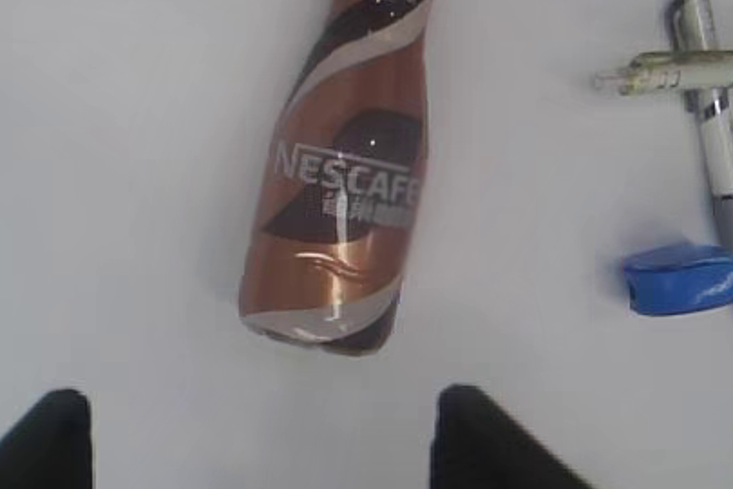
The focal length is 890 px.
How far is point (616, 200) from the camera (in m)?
0.360
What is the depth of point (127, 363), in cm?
36.2
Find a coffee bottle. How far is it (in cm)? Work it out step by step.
Location: (346, 172)
Edge pixels: (286, 102), (428, 131)
Size in the image = sqrt((428 - 286)^2 + (131 - 102)^2) = 145 px
True size: about 5.1 cm
Depth = focal length * true size / size in the image = 890 * 5.1 / 145 = 31.3 cm
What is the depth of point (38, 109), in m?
0.353
